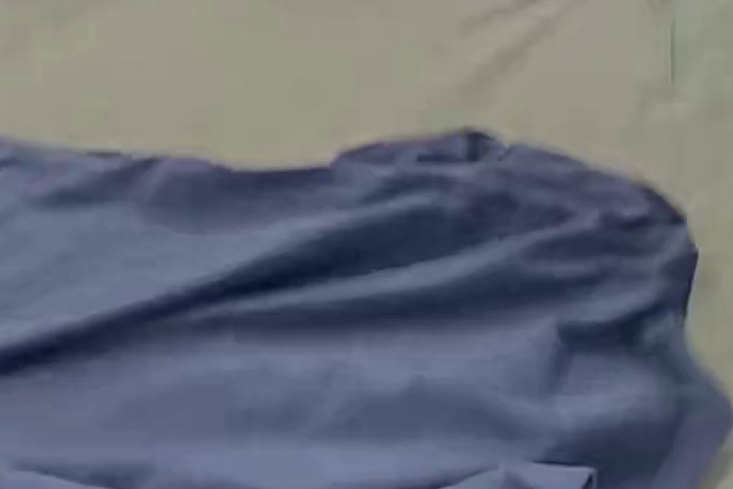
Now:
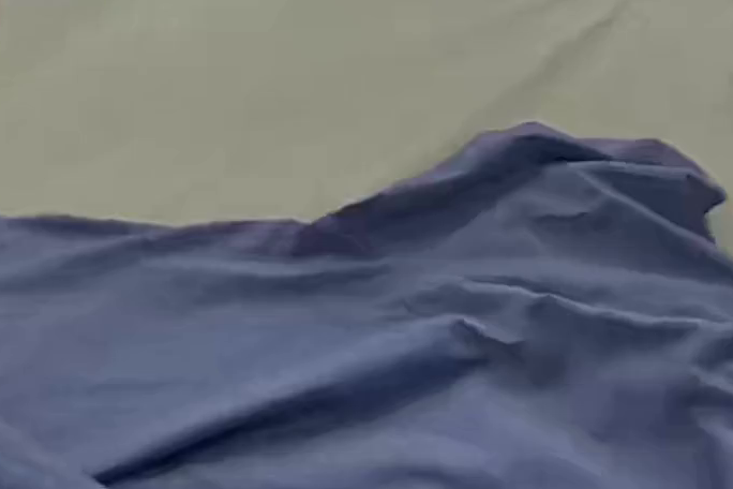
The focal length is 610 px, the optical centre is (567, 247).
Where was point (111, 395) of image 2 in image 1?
[72, 387]
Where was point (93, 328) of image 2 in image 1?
[54, 328]
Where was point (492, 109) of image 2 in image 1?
[421, 125]
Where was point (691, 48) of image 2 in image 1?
[613, 64]
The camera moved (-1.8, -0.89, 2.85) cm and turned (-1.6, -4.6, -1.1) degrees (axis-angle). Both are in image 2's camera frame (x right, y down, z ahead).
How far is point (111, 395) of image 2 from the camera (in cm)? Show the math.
Same point in image 1: (72, 387)
Lens distortion: too large to triangulate
Depth ≈ 21.4 cm
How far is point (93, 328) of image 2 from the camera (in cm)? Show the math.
Same point in image 1: (54, 328)
Lens distortion: too large to triangulate
Depth ≈ 23.8 cm
